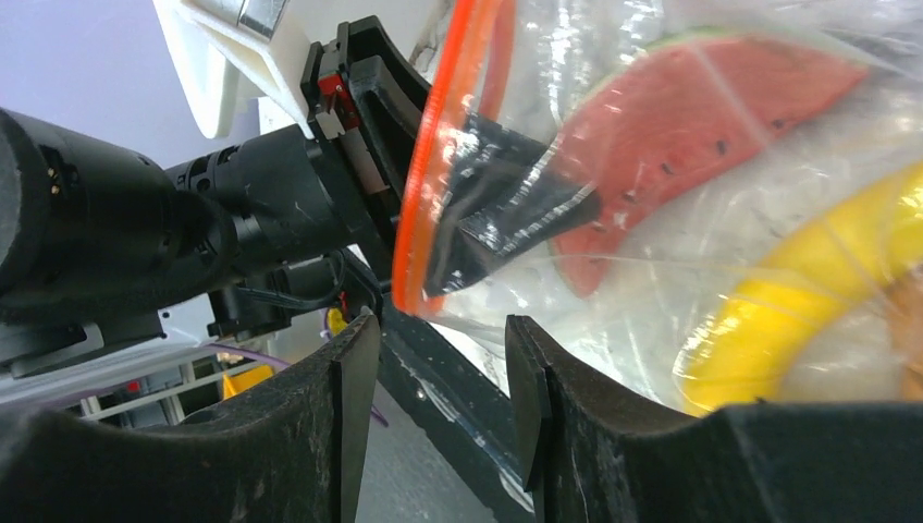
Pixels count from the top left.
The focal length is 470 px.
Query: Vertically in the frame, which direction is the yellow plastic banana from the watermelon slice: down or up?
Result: down
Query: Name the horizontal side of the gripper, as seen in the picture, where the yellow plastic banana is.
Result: right
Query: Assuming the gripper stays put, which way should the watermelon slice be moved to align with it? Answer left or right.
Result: left
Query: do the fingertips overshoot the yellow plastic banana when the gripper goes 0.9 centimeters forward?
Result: no
